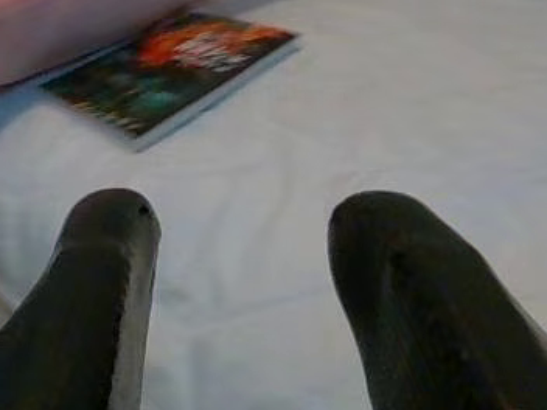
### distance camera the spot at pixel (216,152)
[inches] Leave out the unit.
16.5

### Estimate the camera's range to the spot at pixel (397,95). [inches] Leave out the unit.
18.2

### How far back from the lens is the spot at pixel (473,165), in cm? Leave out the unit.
38.8

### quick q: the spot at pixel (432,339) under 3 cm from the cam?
No

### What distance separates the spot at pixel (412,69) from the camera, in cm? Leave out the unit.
49.6

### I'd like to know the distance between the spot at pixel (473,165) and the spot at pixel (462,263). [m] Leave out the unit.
0.325

